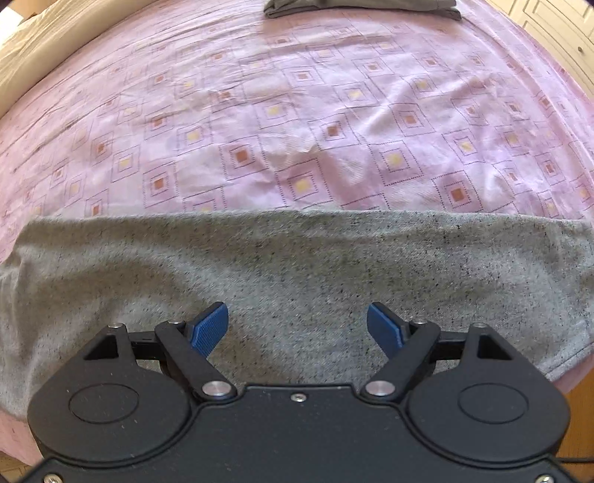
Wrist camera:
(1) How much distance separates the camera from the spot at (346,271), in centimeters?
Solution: 18.7 cm
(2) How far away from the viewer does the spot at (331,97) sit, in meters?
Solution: 0.246 m
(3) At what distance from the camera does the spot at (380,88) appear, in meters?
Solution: 0.247 m
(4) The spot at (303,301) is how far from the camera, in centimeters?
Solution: 18.4 cm
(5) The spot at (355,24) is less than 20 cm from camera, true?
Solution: No
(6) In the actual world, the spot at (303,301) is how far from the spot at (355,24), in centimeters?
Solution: 36.4 cm
